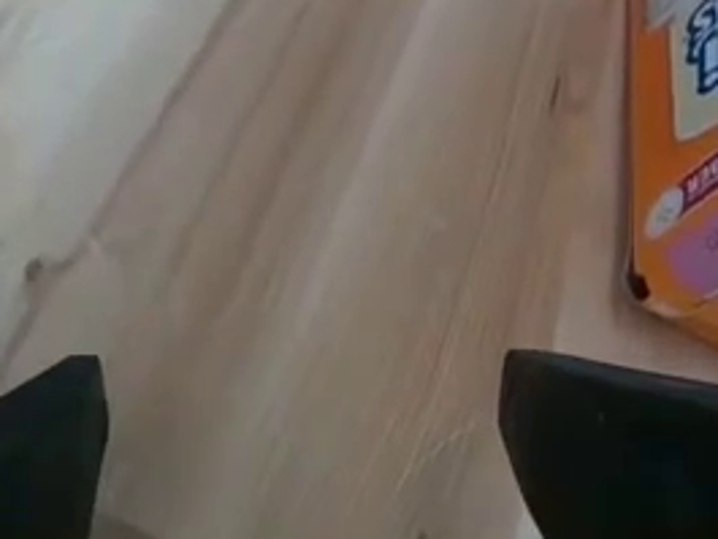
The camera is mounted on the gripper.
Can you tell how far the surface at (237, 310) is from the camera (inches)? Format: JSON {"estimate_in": 4.9}
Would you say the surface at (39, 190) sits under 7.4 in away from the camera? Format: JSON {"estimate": true}
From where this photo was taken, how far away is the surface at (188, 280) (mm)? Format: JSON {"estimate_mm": 123}
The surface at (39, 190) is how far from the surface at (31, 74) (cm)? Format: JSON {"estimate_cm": 1.9}
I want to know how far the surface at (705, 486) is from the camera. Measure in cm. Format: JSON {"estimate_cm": 7.5}
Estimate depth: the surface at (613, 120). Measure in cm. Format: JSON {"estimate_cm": 18.8}
